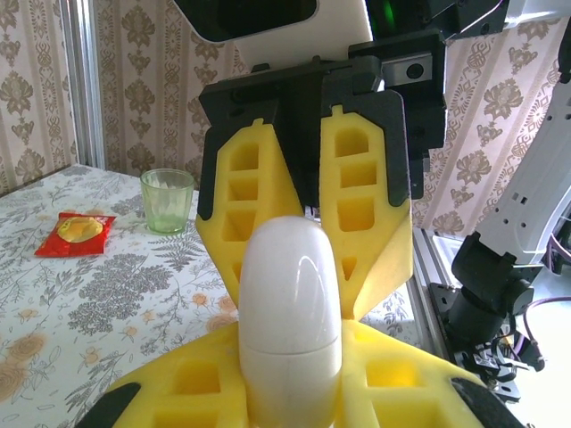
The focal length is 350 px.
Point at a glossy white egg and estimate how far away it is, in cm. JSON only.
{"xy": [290, 294], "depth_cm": 6.2}
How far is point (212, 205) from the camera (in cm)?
11.3
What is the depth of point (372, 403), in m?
0.06
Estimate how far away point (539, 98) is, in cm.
61.6
